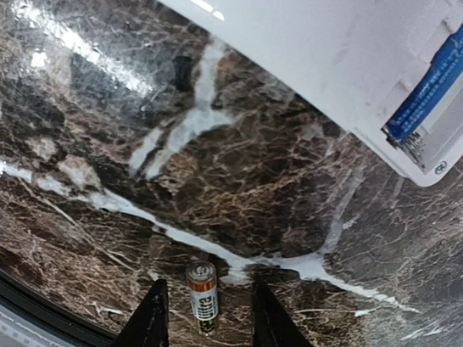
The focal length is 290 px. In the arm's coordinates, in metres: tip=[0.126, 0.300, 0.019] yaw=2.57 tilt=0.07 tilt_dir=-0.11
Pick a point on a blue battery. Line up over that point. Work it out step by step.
Blue battery: at (450, 60)
Where the gripper would land: (209, 291)
Error right in the picture ≈ 0.052 m
Error up in the picture ≈ 0.084 m
Picture right, in the arm's axes = (cos(yaw), sin(yaw)) = (cos(2.57), sin(2.57)) = (-0.841, 0.541)
Picture up, in the arm's axes = (-sin(yaw), cos(yaw)) = (-0.541, -0.841)
Move = error right * picture right + error up * picture up = 0.052 * (-0.841, 0.541) + 0.084 * (-0.541, -0.841) = (-0.089, -0.043) m
Target = tip + move = (0.126, 0.300) + (-0.089, -0.043) = (0.037, 0.257) m
Length of the move = sqrt((-0.089)^2 + (-0.043)^2) = 0.099 m
Already lined up (within 0.02 m)? 0.099 >= 0.02, so no
